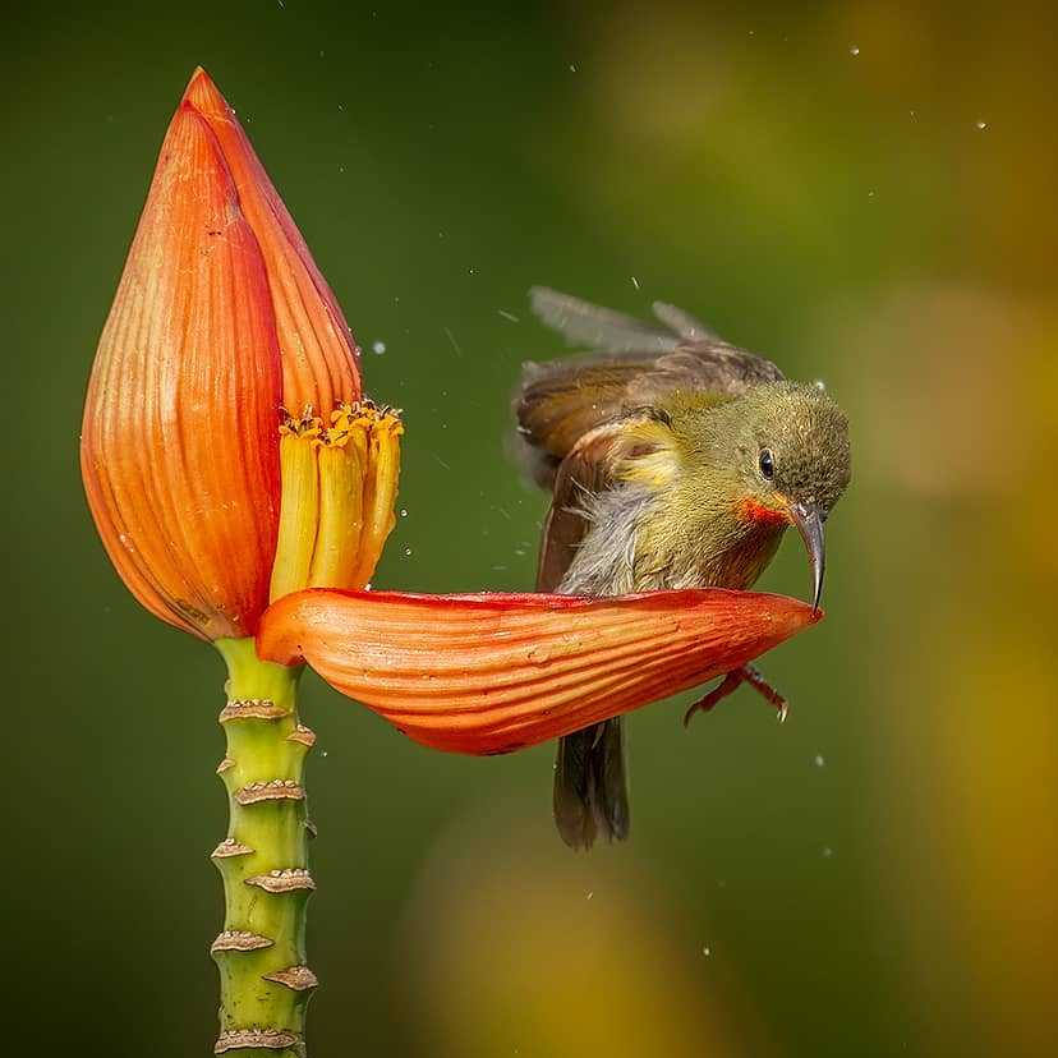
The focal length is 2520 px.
What's the minimum gripper opening that fits around the orange flower bud near 206,376 (cm)? Use a full sentence.
Answer:
A gripper closing on the orange flower bud near 206,376 needs an opening of about 4.4 cm.
Estimate the curled orange petal near 519,653's real width, not how big it looks in the image. Measure in cm. Use a full sentence.
Answer:
The physical width of the curled orange petal near 519,653 comes out to 2.5 cm.
Let me know the length of the curled orange petal near 519,653. Measure in cm. Use a full sentence.
Answer:
In the real world, the longest dimension of the curled orange petal near 519,653 is about 9.2 cm.
